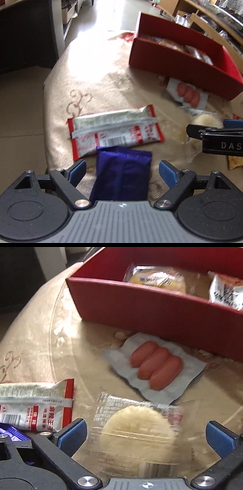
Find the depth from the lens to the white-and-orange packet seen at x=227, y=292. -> about 22 centimeters
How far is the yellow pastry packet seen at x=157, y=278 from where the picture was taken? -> about 24 centimeters
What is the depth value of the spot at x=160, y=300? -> about 18 centimeters
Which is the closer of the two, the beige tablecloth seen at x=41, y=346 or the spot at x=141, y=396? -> the spot at x=141, y=396
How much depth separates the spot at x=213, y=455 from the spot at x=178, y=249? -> about 12 centimeters
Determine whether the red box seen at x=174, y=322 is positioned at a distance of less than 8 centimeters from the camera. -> no
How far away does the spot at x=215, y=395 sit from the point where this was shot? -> about 18 centimeters
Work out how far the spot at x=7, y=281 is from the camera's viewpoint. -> about 47 centimeters
